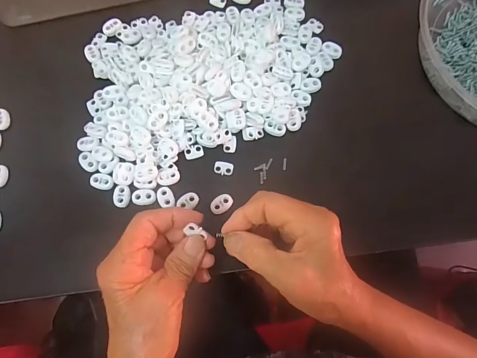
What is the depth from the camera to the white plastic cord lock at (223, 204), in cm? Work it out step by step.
Edge pixels: (211, 211), (231, 196)
Physical size across the view: about 2.4 cm
Apparent size = sqrt((231 - 211)^2 + (211 - 196)^2) = 25 px
Focal length: about 320 px
Distance from the camera = focal length * physical size / apparent size = 320 * 2.4 / 25 = 30.7 cm
